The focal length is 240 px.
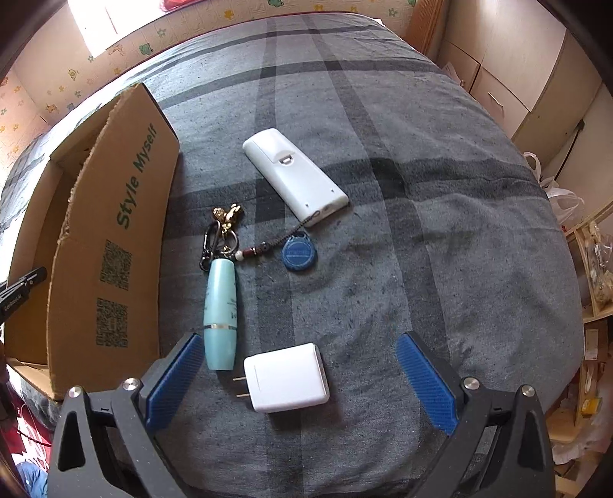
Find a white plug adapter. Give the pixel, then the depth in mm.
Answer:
(286,377), 138 mm

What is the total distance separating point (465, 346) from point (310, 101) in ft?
1.082

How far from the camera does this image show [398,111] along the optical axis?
242mm

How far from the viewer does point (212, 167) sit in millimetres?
235

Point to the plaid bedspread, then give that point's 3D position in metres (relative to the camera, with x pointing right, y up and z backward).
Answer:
[440, 229], at (0.120, 0.031, -0.178)

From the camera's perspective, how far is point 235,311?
17.1cm

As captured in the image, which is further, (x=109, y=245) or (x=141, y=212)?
(x=141, y=212)

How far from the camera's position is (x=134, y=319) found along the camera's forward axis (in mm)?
149

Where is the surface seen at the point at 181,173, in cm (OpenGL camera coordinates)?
(-14.3, 10.9, -23.8)

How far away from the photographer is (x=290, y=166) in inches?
8.08

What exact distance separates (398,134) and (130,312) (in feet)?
1.043

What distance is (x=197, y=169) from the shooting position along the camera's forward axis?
235mm

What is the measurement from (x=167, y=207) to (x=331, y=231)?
0.586 ft

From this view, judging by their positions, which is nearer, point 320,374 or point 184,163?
point 320,374

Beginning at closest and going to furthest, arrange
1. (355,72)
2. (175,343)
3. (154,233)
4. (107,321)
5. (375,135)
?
(107,321), (175,343), (154,233), (375,135), (355,72)

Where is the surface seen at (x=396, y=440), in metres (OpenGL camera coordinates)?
(0.070, -0.129, -0.129)

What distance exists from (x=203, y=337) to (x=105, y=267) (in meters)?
0.096

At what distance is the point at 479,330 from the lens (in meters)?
0.146

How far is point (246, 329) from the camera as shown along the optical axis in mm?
173

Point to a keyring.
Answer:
(228, 226)
